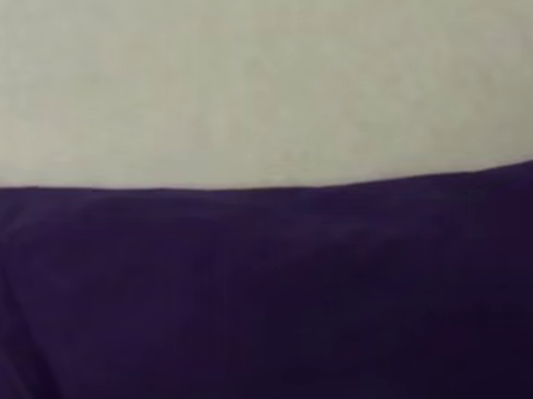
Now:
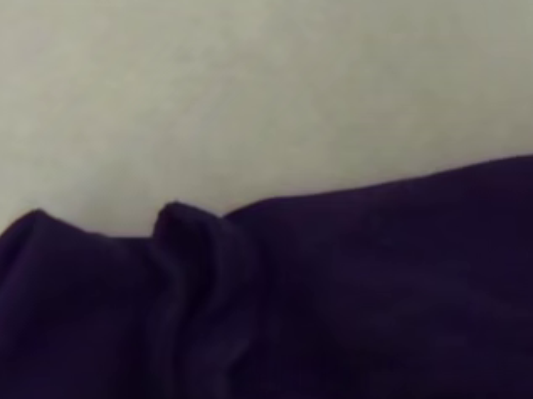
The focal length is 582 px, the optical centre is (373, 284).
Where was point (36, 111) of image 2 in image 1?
[259, 22]
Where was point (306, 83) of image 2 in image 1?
[434, 8]
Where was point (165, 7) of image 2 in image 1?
out of view
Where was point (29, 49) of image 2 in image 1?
out of view
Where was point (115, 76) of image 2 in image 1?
[309, 4]
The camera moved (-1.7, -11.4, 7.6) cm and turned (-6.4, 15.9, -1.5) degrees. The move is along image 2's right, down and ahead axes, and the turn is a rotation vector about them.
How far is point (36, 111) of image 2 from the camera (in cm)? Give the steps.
Same point in image 1: (259, 22)
Lens distortion: too large to triangulate
Depth ≈ 16.5 cm
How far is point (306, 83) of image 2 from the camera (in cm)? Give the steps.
Same point in image 1: (434, 8)
Lens distortion: too large to triangulate
Depth ≈ 20.6 cm
